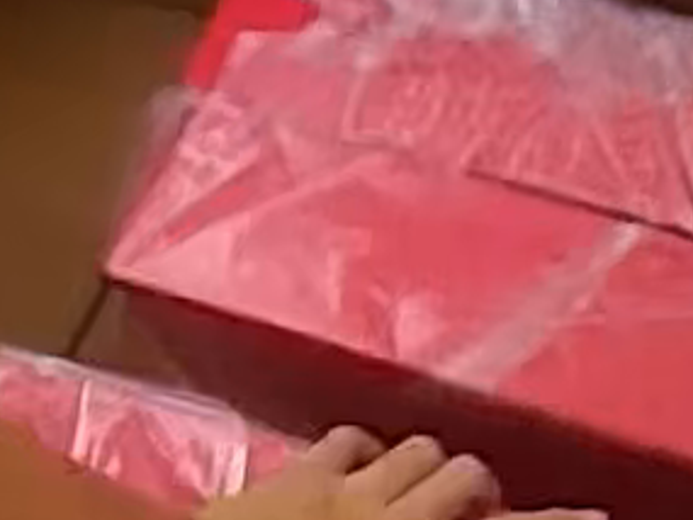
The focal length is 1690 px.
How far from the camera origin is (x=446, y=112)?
0.725 m

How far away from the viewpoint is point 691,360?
67.5 cm

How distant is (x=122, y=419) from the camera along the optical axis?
2.103 ft

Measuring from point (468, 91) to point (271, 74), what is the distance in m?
0.099

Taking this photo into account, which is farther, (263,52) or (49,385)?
(263,52)

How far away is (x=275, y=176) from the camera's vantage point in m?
0.739

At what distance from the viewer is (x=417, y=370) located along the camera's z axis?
70.0 centimetres

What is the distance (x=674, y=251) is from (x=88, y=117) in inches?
20.69

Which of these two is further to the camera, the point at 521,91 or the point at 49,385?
the point at 521,91

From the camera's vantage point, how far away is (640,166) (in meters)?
0.705

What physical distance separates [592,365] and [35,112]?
1.810ft

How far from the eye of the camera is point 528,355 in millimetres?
695

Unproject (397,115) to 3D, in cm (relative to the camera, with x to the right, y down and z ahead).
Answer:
(2.2, -6.2, 73.0)

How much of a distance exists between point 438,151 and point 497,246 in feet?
0.159

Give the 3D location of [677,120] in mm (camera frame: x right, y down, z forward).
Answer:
(140, -60, 709)

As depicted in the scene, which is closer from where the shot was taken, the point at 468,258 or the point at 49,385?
the point at 49,385

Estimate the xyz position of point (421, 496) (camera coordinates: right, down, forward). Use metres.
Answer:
(0.026, 0.083, 0.591)

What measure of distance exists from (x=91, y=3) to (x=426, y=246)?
0.404 metres

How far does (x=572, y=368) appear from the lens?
0.689m

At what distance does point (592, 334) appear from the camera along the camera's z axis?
2.267 ft

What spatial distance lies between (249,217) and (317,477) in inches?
6.33
